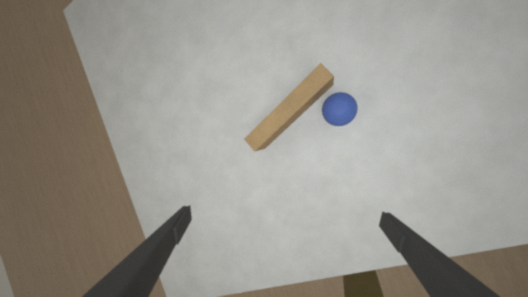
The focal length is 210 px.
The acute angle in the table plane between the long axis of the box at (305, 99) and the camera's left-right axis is 43°.
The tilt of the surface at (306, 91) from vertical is 90°.
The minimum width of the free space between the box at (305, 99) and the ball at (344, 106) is 0.016 m.
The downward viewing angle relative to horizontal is 71°.
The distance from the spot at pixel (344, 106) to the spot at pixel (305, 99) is 0.071 m.
